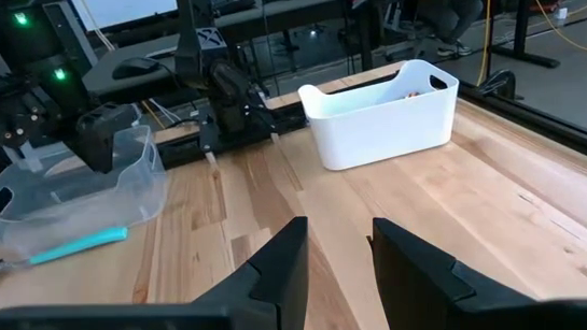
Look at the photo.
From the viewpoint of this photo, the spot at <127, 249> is 16 inches away.
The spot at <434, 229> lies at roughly 13 inches from the camera.
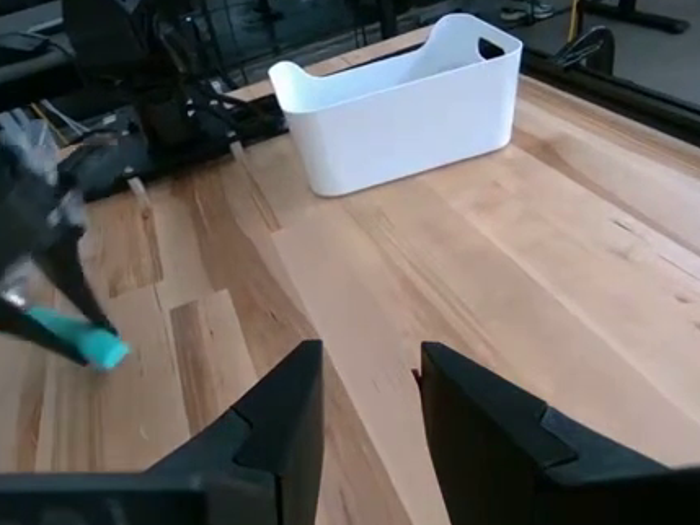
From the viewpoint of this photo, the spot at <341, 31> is 138 inches away.
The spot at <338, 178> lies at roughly 17 inches from the camera.
